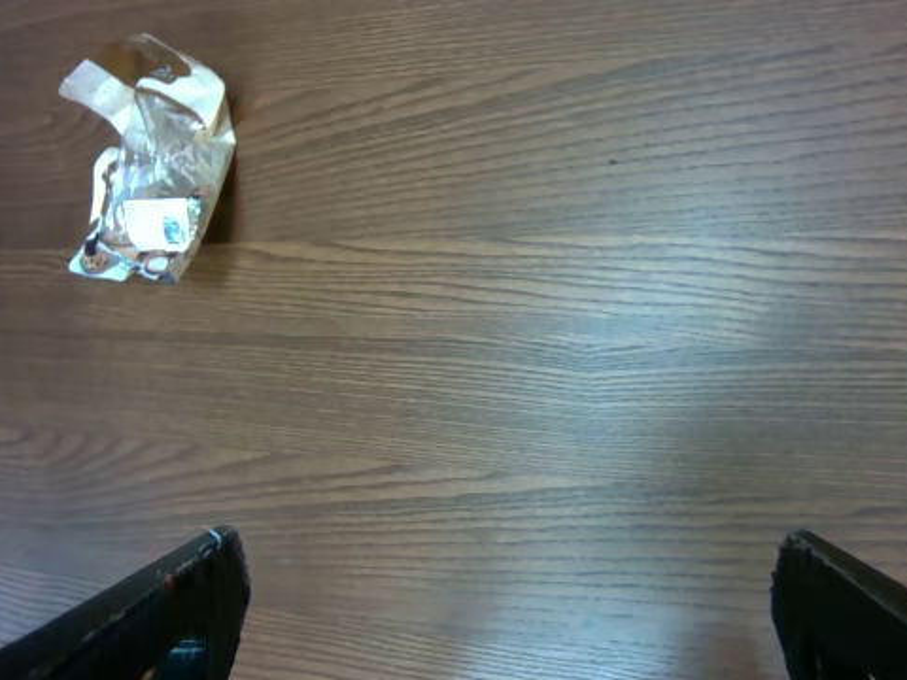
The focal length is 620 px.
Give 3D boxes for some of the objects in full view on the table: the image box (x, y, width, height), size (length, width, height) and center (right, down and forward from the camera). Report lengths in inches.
silver plastic wrapper: [59, 34, 177, 249]; [7.6, 5.3, 1.8]; [-9.6, -5.5, 20.1] in

